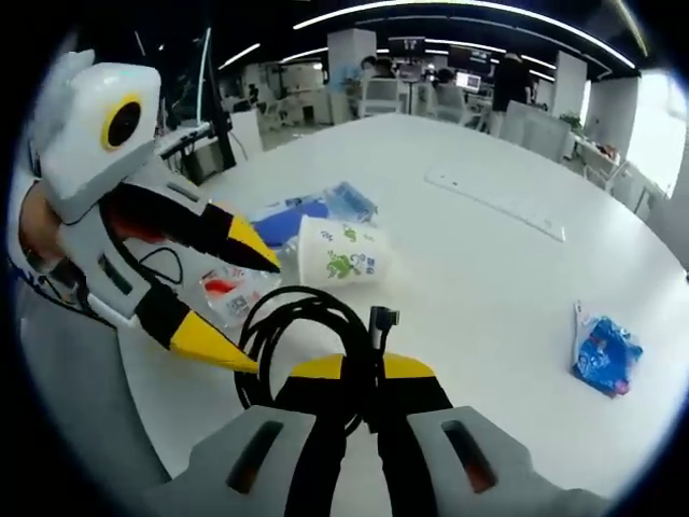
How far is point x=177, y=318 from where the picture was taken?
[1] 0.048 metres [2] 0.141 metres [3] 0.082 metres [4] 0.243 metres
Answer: 3
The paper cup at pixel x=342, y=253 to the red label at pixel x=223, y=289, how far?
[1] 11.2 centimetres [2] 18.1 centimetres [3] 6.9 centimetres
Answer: 1
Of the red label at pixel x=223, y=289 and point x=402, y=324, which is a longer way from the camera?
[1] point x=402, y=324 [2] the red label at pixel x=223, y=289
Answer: 1
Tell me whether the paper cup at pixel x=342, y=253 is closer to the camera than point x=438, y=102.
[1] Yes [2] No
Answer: 1
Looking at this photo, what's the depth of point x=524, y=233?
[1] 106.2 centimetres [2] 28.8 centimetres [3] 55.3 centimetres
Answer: 2
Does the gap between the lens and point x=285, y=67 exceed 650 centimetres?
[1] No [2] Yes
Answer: 1
